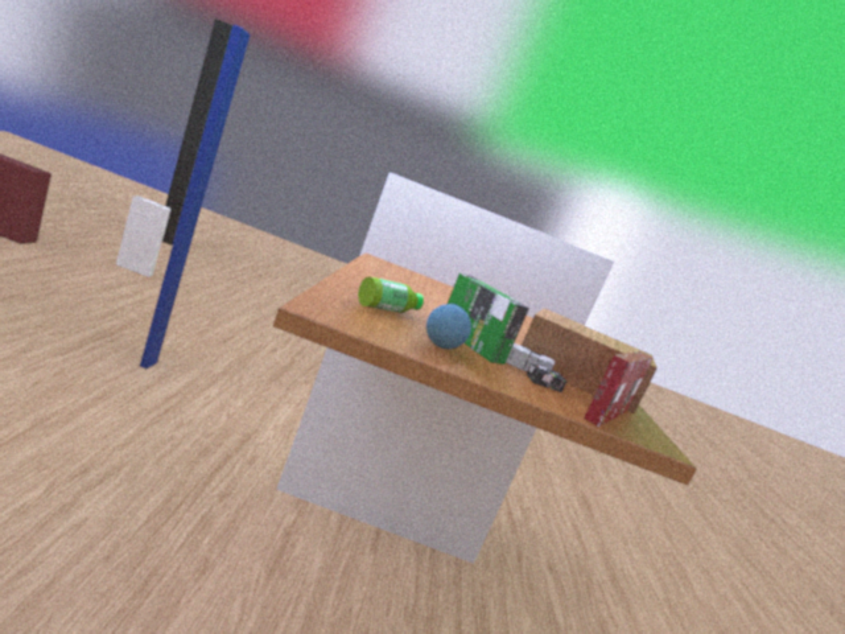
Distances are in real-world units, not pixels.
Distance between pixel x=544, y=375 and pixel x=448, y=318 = 178 millimeters
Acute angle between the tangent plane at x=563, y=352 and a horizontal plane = 90 degrees
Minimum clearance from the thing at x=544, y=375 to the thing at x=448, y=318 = 117 millimeters
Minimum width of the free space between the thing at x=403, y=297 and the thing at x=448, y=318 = 84 millimeters
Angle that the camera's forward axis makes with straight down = 77 degrees
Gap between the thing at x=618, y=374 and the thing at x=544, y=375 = 59 millimeters
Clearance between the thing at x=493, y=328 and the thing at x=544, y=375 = 36 millimeters
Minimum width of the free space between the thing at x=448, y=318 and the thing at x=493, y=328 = 45 millimeters
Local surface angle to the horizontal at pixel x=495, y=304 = 89 degrees
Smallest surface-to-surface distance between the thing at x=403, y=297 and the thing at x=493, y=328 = 39 millimeters
